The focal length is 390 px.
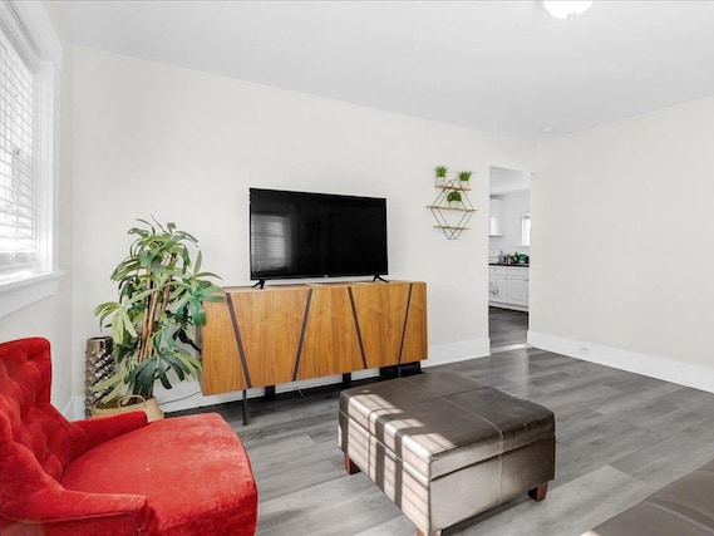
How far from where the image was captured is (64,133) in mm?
2516

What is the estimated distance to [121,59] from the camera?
287 centimetres

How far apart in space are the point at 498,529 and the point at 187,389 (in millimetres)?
2360

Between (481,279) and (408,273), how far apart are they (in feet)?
3.39

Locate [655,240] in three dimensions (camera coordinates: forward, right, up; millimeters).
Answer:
(3780, 2945, 272)

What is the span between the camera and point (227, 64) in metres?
2.99

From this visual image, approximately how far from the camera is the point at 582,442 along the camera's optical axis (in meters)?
2.41

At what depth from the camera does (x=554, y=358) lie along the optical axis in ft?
14.4

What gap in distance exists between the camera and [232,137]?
320 centimetres

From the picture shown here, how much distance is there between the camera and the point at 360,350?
3187 mm

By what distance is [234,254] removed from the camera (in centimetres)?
321

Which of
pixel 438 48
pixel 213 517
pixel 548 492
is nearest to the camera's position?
pixel 213 517

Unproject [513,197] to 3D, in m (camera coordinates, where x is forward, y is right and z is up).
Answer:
(8.68, 3.51, 1.57)

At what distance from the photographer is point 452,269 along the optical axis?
431 centimetres

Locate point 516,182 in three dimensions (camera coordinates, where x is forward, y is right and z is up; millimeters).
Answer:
(7425, 3050, 1629)

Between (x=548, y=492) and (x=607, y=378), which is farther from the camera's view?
(x=607, y=378)

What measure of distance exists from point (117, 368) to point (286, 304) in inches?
49.3

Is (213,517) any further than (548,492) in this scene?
No

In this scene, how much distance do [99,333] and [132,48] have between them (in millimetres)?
1980

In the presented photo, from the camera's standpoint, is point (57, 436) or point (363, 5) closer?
point (57, 436)

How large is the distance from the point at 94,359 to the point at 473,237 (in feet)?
12.1

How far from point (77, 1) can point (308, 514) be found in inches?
118

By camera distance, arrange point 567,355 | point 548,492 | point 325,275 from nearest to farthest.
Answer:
point 548,492 < point 325,275 < point 567,355
